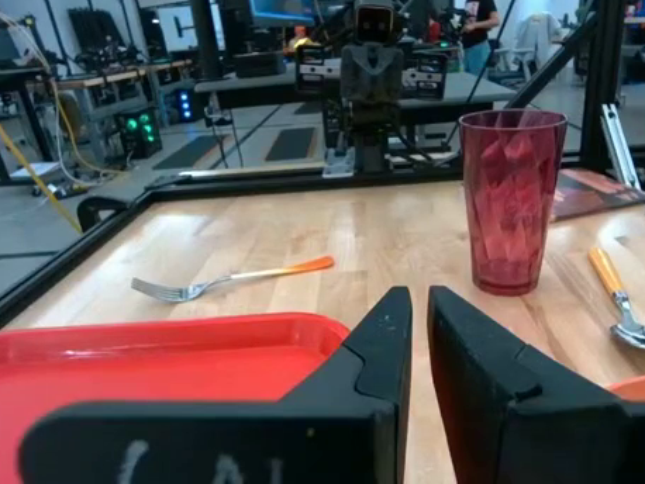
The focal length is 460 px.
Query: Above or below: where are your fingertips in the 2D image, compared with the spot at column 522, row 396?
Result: Above.
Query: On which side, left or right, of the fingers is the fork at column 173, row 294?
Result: left
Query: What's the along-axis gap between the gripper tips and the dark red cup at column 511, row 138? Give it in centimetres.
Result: 27.6
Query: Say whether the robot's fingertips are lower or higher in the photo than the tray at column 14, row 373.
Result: Higher.
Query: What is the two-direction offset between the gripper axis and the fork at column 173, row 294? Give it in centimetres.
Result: left 22.1, then down 16.3
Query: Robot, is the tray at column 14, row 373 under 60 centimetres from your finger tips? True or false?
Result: True.
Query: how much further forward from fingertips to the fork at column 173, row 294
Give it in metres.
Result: 0.324
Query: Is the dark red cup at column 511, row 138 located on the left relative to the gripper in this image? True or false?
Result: False.
